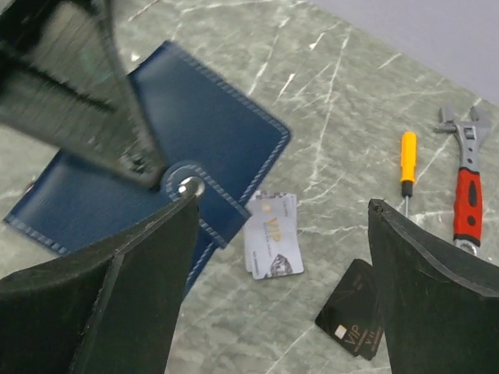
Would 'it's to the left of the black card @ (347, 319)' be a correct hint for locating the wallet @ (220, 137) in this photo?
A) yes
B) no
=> A)
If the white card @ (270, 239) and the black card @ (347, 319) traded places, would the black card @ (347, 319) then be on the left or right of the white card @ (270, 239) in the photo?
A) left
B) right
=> A)
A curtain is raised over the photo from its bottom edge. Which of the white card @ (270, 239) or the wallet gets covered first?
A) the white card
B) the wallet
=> A)
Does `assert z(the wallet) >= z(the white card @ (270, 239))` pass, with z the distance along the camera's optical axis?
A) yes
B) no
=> B)
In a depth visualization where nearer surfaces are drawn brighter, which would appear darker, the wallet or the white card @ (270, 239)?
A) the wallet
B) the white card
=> B)
